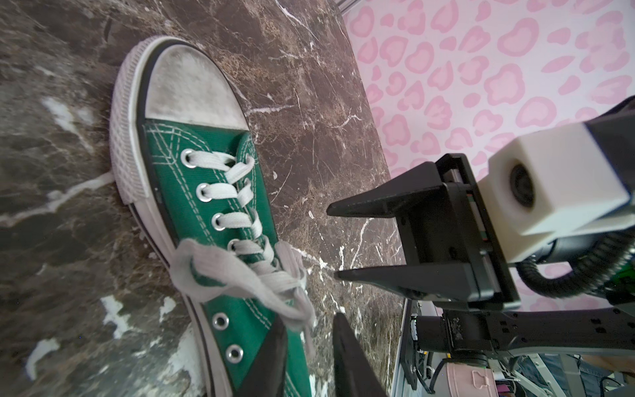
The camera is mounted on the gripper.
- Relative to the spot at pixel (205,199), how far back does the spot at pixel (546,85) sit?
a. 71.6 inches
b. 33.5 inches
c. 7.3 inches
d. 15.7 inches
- d
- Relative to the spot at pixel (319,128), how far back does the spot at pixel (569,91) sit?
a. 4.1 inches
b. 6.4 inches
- b
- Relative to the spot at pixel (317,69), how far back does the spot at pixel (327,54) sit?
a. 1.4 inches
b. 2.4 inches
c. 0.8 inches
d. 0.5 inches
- b
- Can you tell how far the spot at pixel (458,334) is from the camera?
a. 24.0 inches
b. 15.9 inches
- b
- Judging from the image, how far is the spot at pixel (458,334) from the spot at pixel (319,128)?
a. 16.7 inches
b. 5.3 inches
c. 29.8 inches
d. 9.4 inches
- a
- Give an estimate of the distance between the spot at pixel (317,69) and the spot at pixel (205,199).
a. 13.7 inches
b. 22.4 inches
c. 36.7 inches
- a
